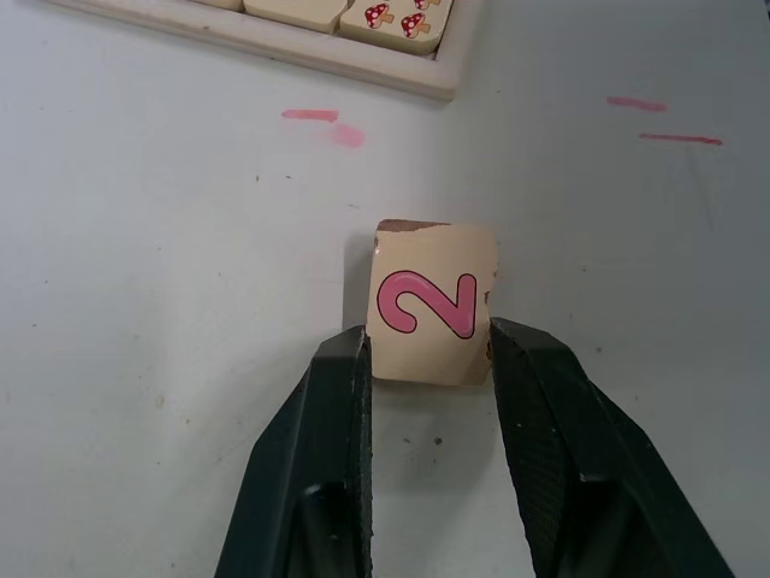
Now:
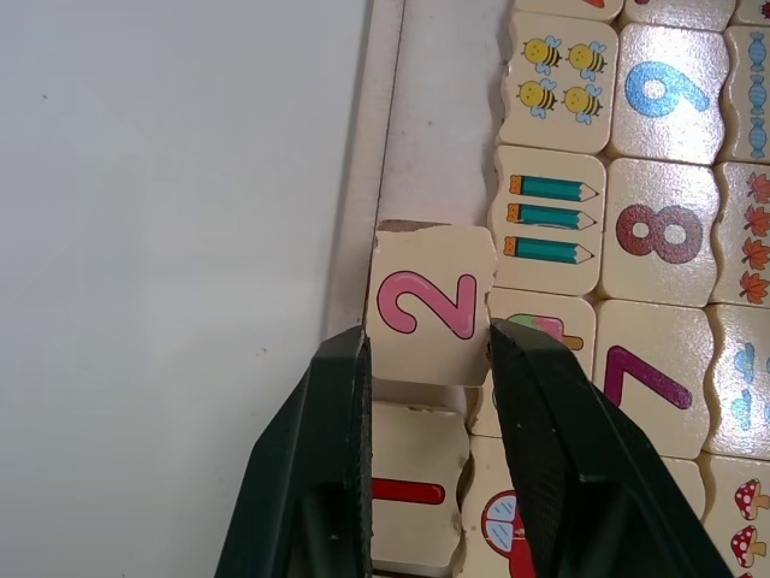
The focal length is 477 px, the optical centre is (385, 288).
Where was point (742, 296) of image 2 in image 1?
out of view
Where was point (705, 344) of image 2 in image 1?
out of view
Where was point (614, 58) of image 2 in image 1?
out of view
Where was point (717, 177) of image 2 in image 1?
out of view
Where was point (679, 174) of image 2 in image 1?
out of view
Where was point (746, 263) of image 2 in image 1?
out of view
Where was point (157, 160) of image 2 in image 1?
out of view
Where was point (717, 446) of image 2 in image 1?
out of view
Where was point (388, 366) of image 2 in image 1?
moved
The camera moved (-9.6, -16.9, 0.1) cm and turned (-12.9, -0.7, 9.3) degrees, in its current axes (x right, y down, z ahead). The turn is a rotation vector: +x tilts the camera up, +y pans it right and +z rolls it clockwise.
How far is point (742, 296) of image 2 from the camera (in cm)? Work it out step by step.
Match in image 1: out of view, so can't triangulate
Depth ~ 11.3 cm
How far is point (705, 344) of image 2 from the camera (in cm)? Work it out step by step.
Match in image 1: out of view, so can't triangulate
Depth ~ 11.2 cm
